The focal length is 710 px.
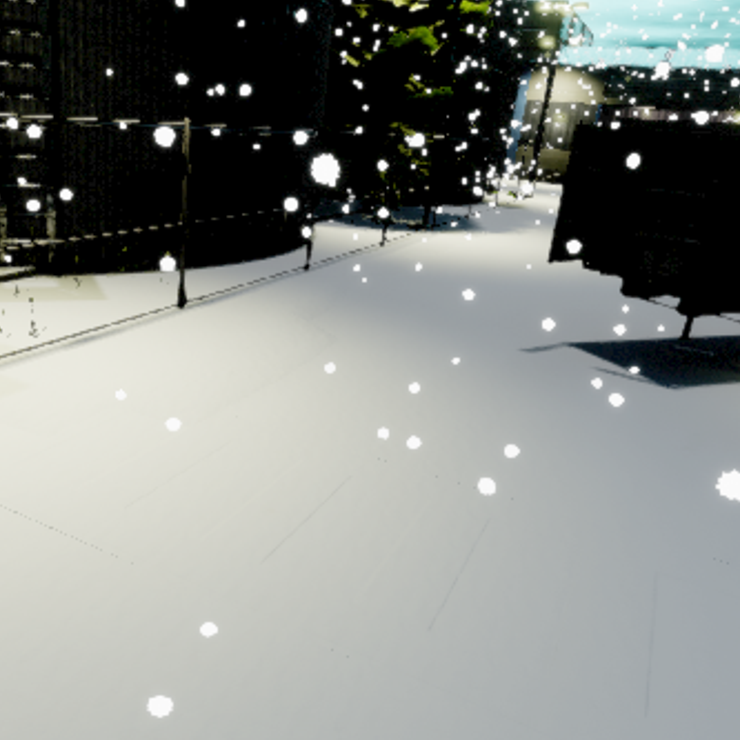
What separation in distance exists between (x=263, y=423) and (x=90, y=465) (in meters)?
2.17

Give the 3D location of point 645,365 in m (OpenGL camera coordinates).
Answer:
(4.41, 0.06, -12.54)

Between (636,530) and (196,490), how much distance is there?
4.16 m

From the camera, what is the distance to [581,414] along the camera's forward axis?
9.92 meters

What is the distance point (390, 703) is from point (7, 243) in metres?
11.5

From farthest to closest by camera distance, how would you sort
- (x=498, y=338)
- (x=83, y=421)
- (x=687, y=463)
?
(x=498, y=338) > (x=687, y=463) > (x=83, y=421)

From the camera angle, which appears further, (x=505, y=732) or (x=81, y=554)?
(x=81, y=554)

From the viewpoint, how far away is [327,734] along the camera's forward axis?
417 cm

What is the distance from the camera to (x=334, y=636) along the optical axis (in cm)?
498

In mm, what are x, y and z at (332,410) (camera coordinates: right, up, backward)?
(-527, -510, -8943)

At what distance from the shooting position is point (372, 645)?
4958 millimetres

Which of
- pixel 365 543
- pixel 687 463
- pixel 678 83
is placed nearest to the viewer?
pixel 365 543

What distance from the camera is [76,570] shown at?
17.0 ft

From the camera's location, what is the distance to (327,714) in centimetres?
432

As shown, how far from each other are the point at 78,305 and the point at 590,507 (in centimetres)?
864

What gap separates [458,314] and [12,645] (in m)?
11.3

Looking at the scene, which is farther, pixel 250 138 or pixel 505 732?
pixel 250 138

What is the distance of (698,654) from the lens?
548 centimetres

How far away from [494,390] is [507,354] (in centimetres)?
194

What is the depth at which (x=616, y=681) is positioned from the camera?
199 inches

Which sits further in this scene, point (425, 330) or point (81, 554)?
point (425, 330)

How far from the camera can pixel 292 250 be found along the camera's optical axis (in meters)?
18.9

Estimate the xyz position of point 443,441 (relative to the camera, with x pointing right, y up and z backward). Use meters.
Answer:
(0.79, -0.83, -8.48)
